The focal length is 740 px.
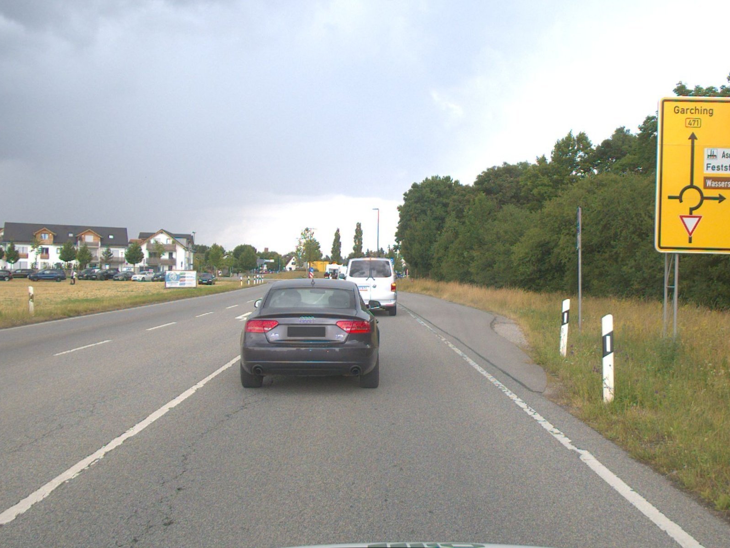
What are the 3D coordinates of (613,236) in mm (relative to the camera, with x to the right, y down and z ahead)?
(12367, -1795, 36306)

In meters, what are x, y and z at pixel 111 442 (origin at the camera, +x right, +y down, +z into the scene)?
(-2.26, 1.43, 6.65)

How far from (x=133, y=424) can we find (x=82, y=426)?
54cm

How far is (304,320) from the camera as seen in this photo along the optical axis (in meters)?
8.85

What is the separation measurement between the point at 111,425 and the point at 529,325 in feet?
51.5

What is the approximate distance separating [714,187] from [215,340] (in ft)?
35.5

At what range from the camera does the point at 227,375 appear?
10860 mm

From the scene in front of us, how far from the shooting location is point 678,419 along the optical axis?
24.2ft

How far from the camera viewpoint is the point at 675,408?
25.0ft

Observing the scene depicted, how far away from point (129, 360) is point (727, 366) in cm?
986

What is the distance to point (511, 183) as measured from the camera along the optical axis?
77142mm

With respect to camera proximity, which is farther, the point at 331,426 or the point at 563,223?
the point at 563,223

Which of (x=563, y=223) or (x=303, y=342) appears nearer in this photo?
(x=303, y=342)

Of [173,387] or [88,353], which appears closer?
[173,387]

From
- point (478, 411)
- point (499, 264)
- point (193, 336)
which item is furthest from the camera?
point (499, 264)

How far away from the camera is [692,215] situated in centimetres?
1427

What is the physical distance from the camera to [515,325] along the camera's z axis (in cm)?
2280

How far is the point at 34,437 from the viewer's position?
6.88 meters

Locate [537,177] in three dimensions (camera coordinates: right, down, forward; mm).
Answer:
(14830, -7881, 62845)

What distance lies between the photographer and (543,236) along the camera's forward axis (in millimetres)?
39314

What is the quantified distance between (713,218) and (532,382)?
647cm

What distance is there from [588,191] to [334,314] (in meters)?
34.5

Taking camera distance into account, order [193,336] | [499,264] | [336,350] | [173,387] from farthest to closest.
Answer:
[499,264] > [193,336] > [173,387] > [336,350]
